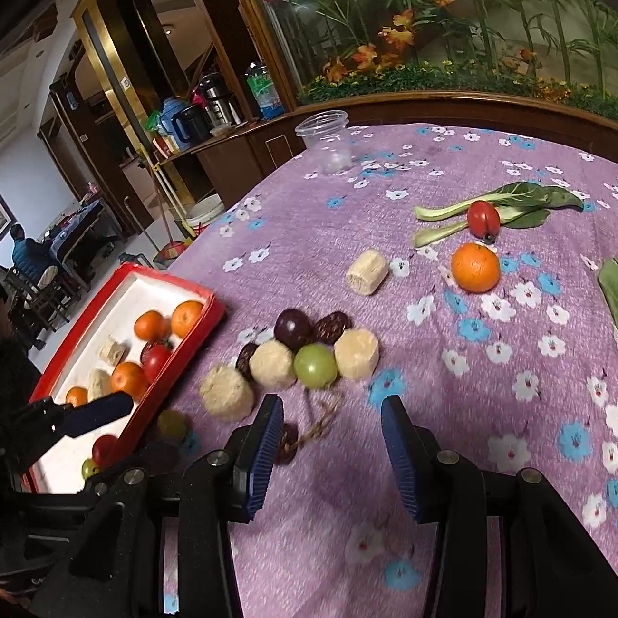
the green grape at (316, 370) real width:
2.5cm.
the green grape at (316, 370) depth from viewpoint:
17.2cm.
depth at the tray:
31.5cm.
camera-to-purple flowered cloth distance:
14.7cm.
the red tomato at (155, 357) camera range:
20.3cm.
